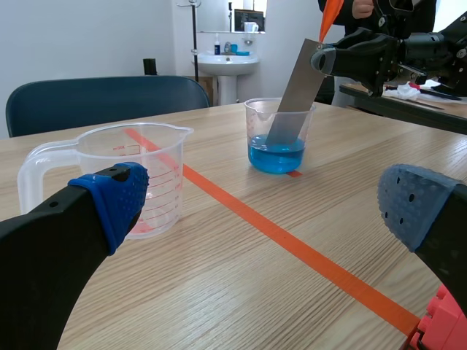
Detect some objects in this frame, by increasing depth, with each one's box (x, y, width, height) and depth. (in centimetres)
clear plastic measuring cup: [18, 122, 175, 116]; 28.3 cm
clear plastic measuring cup: [245, 98, 70, 76]; 37.4 cm
dark blue chair: [6, 76, 203, 61]; 57.8 cm
white tissue: [382, 83, 38, 18]; 81.7 cm
white pedestal sink: [198, 53, 61, 52]; 227.0 cm
white cup: [244, 22, 15, 11]; 260.3 cm
wall mirror: [196, 0, 71, 33]; 264.2 cm

